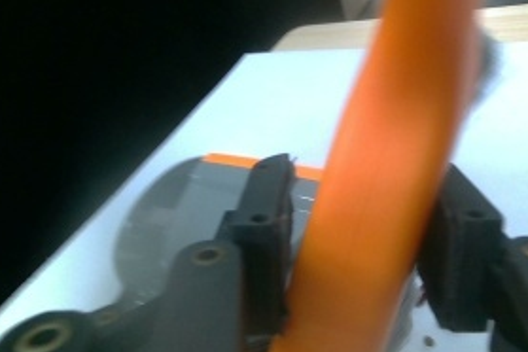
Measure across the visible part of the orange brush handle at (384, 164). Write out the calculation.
Real span ≈ 2.2 cm
Endpoints: (332, 149), (439, 181)
Span in the image = √((439 − 332)² + (181 − 149)²) = 112 px
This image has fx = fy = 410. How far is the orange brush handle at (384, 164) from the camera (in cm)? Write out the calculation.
Distance = focal length × real span / span in the image = 410 × 2.2 / 112 = 8.1 cm
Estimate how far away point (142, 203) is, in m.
0.352
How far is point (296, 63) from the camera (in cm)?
48.2
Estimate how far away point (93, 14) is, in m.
0.709
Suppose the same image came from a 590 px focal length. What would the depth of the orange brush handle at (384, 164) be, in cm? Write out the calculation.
Distance = focal length × real span / span in the image = 590 × 2.2 / 112 = 11.6 cm
